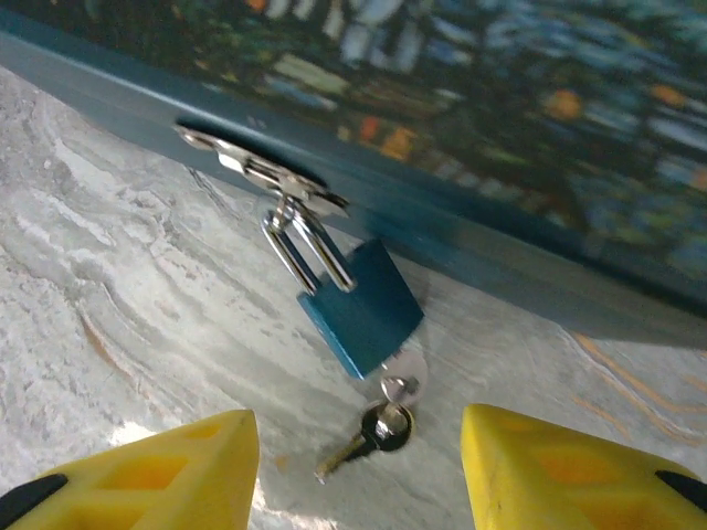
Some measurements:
Find the distance between the padlock seen at (x=359, y=306) and the camera. Answer: 10.1 cm
Which is the more faraway one, point (x=610, y=447) or point (x=366, y=264)? Answer: Point (x=366, y=264)
What is the distance between the camera and point (x=430, y=272)? Answer: 11.8 cm
Which of the two, point (x=180, y=306) or point (x=253, y=464), is further from the camera? Answer: Point (x=180, y=306)
Depth to point (x=27, y=303), please. Answer: 13.0 cm
I want to know how far point (x=93, y=273) is from the camera. Answer: 12.8 cm
